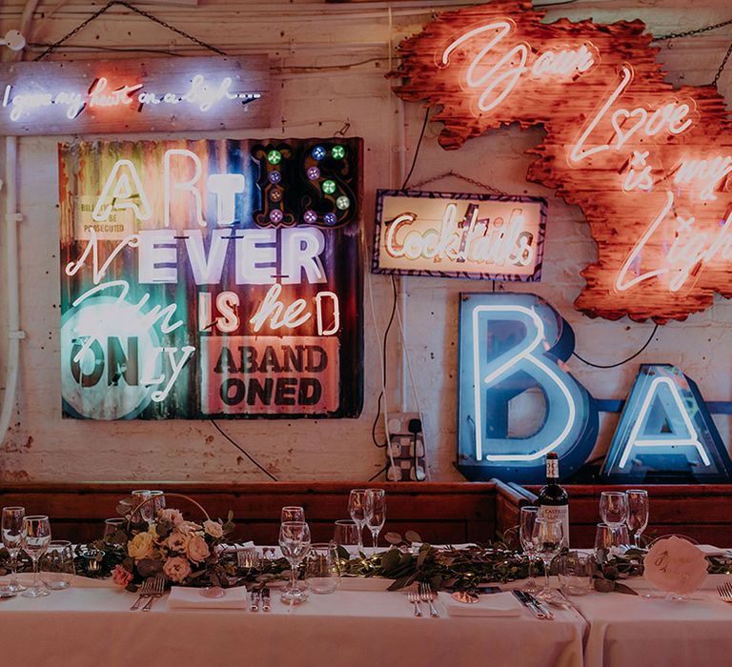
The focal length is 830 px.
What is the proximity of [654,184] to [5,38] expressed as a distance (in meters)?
3.75

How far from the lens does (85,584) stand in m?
2.63

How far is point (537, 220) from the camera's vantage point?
15.3ft

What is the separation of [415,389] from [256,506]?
3.63 ft

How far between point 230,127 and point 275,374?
1.43m

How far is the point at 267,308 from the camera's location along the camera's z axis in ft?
15.3

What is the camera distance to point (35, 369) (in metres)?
4.82

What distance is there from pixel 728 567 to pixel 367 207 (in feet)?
8.98

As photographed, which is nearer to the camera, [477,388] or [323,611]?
[323,611]

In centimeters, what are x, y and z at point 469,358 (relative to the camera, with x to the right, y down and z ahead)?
(58, 14, 468)

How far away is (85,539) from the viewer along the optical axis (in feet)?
14.4

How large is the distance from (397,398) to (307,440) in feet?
1.88

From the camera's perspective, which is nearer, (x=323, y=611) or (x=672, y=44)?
(x=323, y=611)

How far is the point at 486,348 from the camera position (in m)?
4.68

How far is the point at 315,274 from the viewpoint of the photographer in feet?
15.3

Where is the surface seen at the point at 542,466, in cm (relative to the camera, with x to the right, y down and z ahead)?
(99, 74, 461)

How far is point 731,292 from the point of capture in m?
4.62

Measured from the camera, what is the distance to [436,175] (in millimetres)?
4746

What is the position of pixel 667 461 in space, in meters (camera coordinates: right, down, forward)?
(1.68, 0.71, 4.61)

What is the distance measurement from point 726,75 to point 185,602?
13.5 ft
